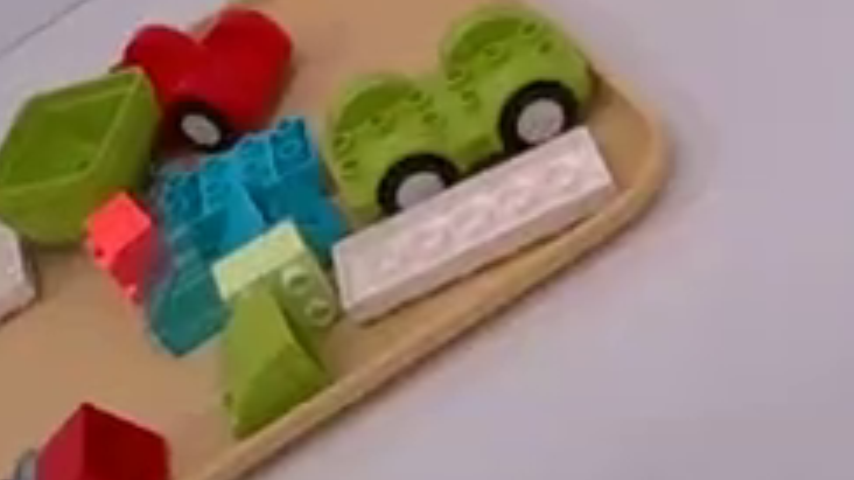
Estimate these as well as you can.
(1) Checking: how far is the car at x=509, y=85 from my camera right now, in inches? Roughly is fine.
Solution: around 18 in
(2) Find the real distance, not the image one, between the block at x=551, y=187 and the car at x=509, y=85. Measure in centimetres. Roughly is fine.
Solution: around 4 cm
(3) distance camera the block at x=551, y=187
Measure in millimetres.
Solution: around 447 mm
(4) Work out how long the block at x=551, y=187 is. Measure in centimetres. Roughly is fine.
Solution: around 10 cm
